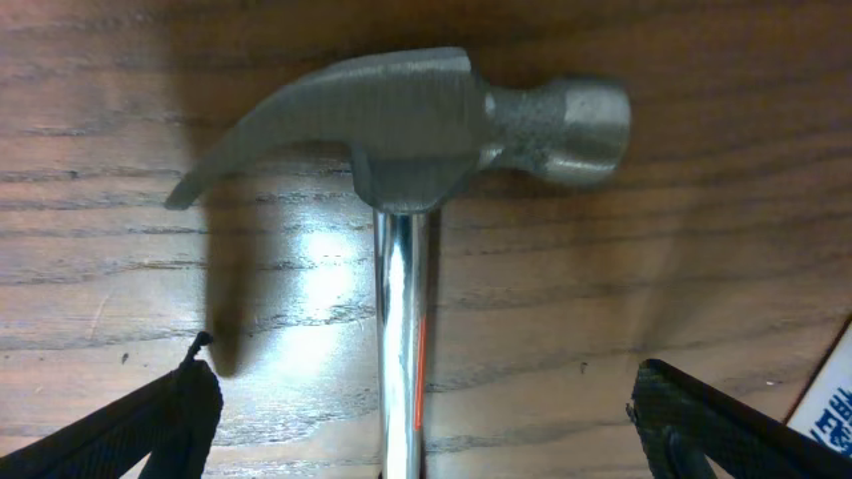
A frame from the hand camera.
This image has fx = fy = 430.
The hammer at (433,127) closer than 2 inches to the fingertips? nope
